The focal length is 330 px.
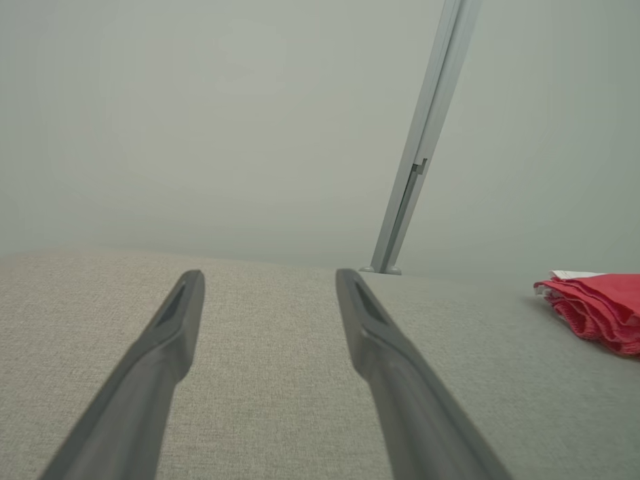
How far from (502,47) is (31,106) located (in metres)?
0.910

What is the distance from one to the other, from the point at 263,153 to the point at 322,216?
187 millimetres

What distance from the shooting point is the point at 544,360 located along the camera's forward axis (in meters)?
0.358

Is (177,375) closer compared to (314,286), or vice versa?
(177,375)

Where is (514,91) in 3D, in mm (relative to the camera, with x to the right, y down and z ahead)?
(395, -303, 731)

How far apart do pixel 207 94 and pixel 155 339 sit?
2.120ft

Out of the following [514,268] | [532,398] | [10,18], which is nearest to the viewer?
[532,398]

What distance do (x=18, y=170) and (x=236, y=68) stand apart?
48.2 cm

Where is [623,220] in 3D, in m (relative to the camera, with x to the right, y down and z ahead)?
(0.754, -0.048, 0.896)

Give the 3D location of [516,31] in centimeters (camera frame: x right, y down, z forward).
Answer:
(37.5, -40.1, 68.7)

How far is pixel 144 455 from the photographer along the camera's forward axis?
0.056 meters

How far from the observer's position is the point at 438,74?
693 mm

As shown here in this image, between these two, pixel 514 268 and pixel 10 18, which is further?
pixel 514 268

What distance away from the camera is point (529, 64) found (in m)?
0.715

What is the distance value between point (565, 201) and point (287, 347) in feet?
2.770

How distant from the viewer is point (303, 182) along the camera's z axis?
0.718m

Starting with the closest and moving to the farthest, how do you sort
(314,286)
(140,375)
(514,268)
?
(140,375), (314,286), (514,268)

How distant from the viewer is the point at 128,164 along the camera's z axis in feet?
2.071

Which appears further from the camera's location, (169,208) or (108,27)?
(169,208)

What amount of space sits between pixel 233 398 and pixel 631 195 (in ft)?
3.478

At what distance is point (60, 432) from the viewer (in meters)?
0.180

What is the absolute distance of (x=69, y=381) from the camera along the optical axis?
8.36 inches

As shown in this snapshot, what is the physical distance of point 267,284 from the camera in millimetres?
398
